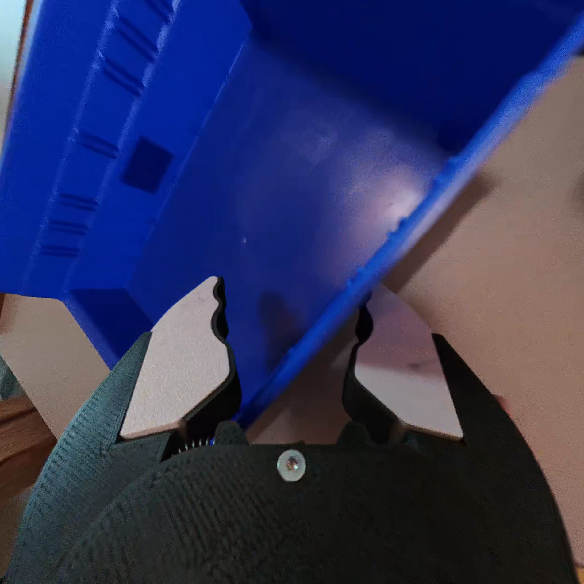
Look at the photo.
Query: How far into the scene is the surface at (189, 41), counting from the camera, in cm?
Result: 16.9
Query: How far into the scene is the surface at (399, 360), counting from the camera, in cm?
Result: 7.8
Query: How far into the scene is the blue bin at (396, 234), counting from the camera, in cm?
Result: 7.1
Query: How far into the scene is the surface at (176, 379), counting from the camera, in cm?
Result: 7.1
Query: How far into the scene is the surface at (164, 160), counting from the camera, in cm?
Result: 21.1
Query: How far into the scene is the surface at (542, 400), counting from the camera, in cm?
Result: 13.8
